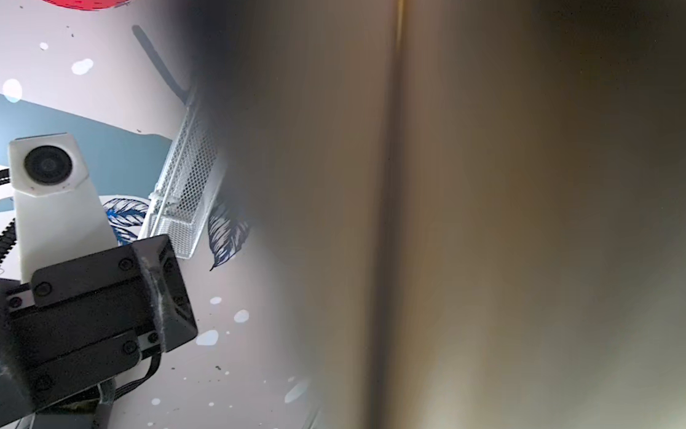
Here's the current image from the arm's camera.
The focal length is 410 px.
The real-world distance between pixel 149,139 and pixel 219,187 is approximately 4.3 inches.
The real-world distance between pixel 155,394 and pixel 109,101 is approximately 17.8 inches.
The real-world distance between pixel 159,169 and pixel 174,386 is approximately 14.0 inches.
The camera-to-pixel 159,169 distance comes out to 23.8 inches.
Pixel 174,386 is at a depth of 29.7 inches.
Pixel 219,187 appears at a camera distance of 22.7 inches.
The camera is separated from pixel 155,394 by 29.6 inches.
